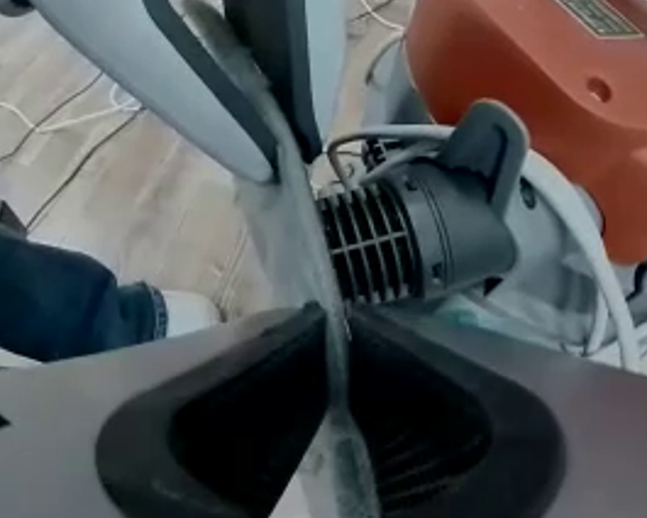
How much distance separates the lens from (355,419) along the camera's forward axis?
4.69 inches

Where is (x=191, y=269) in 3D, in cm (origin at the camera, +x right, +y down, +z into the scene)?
(-19.7, 2.3, 56.0)

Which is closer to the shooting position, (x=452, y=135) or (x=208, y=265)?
(x=452, y=135)

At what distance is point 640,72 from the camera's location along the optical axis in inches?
4.37

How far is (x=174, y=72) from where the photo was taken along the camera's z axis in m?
0.090

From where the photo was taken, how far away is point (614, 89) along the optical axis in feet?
0.351

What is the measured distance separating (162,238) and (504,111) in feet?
1.872

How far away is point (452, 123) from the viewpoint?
0.161 m

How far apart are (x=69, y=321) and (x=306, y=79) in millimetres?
410

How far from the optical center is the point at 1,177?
0.631m

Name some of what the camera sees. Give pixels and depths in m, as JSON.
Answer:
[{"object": "orange vacuum cleaner", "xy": [601, 72], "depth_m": 0.110}, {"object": "wooden floor", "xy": [115, 160], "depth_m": 0.631}]

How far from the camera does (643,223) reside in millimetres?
135

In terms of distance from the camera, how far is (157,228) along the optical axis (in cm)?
58.3

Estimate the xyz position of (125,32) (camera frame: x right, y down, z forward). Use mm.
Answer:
(-55, -56, 79)

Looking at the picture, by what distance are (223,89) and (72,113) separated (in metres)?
0.819

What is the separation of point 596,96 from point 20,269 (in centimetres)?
48.6

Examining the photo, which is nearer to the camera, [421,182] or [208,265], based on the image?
[421,182]

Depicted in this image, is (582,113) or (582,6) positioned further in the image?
(582,6)
